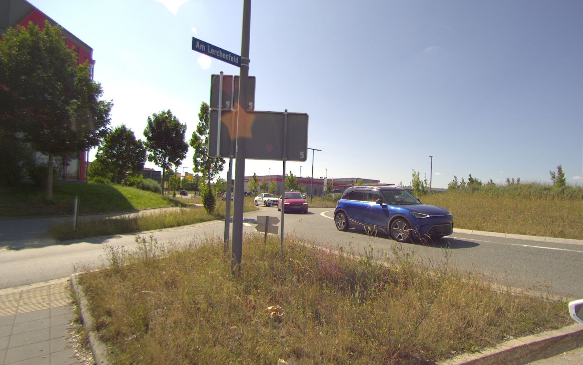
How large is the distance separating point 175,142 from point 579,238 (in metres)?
27.0

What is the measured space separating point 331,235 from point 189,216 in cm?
739

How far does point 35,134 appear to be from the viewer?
12.8 meters

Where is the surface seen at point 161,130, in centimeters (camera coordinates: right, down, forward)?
(-1163, -456, 2621)

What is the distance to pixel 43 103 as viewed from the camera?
1287 cm

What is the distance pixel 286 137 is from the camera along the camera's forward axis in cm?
577

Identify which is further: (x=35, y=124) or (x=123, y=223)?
(x=35, y=124)

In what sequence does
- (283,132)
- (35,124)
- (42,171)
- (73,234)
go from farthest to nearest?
(42,171) > (35,124) > (73,234) > (283,132)

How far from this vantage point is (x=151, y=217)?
11.6 meters

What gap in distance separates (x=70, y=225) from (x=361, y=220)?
9136mm

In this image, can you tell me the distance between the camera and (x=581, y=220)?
37.1ft

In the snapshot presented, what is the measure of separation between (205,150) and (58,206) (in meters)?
12.6

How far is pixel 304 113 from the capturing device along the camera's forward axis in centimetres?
574

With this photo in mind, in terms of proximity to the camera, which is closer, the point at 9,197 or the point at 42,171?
the point at 9,197

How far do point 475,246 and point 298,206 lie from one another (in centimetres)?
1361

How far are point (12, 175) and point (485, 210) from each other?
77.9 feet

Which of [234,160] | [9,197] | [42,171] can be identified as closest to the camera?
[234,160]

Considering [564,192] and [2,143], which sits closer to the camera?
[564,192]

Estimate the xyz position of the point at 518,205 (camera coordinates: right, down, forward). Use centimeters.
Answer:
(1049, 93, 1396)

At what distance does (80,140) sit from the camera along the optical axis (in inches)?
589

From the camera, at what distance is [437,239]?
879 centimetres

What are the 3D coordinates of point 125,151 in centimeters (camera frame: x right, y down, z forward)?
(-2442, -468, 4351)

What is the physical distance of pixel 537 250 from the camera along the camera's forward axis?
24.2 feet
